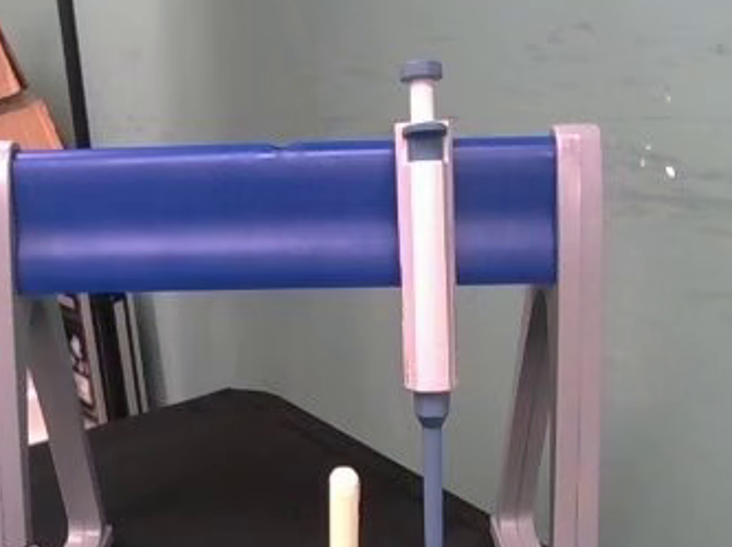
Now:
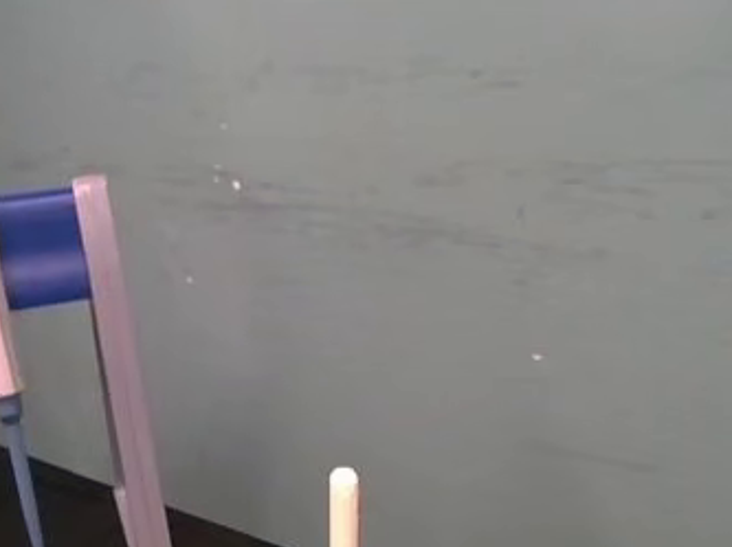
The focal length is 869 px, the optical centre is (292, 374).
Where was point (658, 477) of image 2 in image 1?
out of view
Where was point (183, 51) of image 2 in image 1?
[632, 5]
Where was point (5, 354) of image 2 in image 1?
[446, 339]
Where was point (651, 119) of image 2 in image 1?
out of view
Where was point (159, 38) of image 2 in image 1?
out of view
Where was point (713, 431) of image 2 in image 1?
out of view
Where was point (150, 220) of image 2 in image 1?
hidden
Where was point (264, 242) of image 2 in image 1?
[695, 245]
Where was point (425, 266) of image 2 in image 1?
out of view
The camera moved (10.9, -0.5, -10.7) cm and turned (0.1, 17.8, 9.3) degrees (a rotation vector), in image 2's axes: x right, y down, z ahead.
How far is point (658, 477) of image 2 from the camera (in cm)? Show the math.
Match in image 1: out of view, so can't triangulate
Estimated depth: about 74.0 cm
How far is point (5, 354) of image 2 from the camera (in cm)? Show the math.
Match in image 1: (446, 339)
Lens distortion: small
Without the rotation = (446, 339) rotated by (-0.1, -17.8, -9.3) degrees = (167, 338)
Disparity in x = 167 - 5 = 162 px
Pixels from centre = 167 - 292 = -125 px
Depth = (focal length * move right - pixels from centre * move ahead) / disparity = (869 * 10.9 - (-125) * (-10.7)) / 162 = (9472.1 - 1337.5) / 162 = 8134.6 / 162 = 50.2 cm
